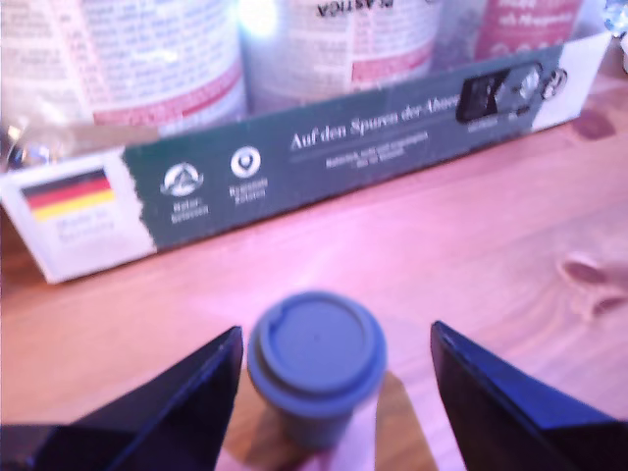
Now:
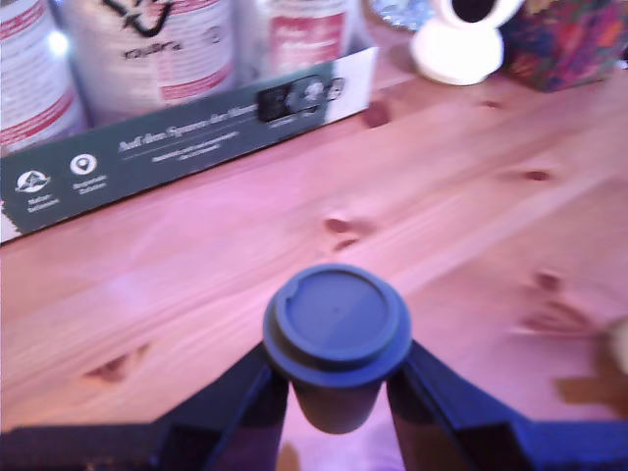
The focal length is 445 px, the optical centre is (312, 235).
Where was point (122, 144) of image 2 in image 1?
[295, 139]
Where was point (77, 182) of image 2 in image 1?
[234, 185]
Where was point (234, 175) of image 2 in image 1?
[417, 191]
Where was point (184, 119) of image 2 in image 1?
[375, 109]
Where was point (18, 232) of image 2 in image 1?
[154, 247]
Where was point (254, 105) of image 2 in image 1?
[456, 97]
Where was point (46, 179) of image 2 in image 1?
[198, 178]
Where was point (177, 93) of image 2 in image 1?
[371, 73]
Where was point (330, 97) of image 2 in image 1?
[545, 95]
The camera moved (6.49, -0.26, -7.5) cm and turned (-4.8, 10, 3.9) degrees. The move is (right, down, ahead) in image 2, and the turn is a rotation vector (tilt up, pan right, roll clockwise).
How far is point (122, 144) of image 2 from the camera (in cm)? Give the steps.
Match in image 1: (295, 139)
Lens distortion: small
Without the rotation = (295, 139) rotated by (4.8, -10, -3.9) degrees = (206, 100)
Shift in x = 206 − 122 = 84 px
Pixels from centre = 206 − 312 = -106 px
Depth = (focal length × move right − pixels from centre × move ahead) ÷ shift = (445 × 6.49 − (-106) × (-7.5)) ÷ 84 = (2888.05 − 795) ÷ 84 = 2093.05 ÷ 84 = 24.9 cm
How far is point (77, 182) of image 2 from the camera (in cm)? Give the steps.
Match in image 1: (234, 185)
Lens distortion: small
Without the rotation = (234, 185) rotated by (4.8, -10, -3.9) degrees = (144, 152)
Shift in x = 144 − 77 = 67 px
Pixels from centre = 144 − 312 = -168 px
Depth = (focal length × move right − pixels from centre × move ahead) ÷ shift = (445 × 6.49 − (-168) × (-7.5)) ÷ 67 = (2888.05 − 1260) ÷ 67 = 1628.05 ÷ 67 = 24.3 cm
